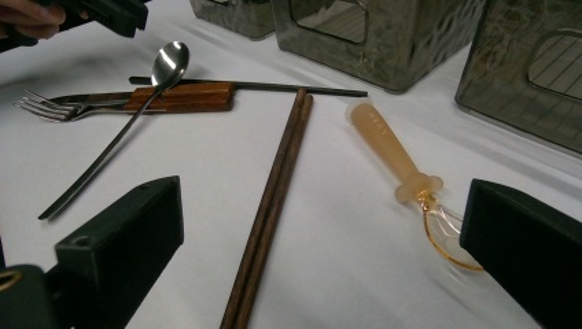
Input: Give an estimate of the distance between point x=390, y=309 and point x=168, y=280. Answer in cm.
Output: About 10.8 centimeters
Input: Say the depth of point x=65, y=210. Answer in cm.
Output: About 19.6 centimeters
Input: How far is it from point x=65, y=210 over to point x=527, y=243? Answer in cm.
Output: About 24.1 centimeters
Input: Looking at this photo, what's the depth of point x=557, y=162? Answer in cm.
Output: About 16.6 centimeters
